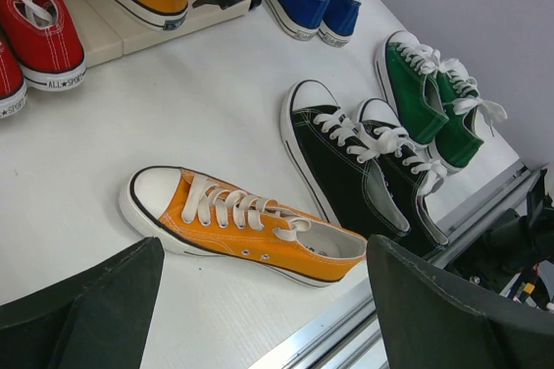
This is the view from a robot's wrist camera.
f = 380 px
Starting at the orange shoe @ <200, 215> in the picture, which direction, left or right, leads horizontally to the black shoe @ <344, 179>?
right
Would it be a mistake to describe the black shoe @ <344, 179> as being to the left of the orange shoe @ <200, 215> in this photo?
yes
